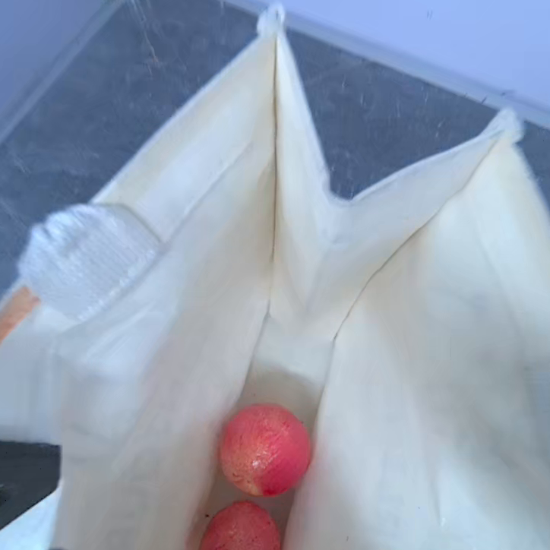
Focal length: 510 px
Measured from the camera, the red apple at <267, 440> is 32.2 centimetres away.
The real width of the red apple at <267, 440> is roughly 5.9 centimetres.
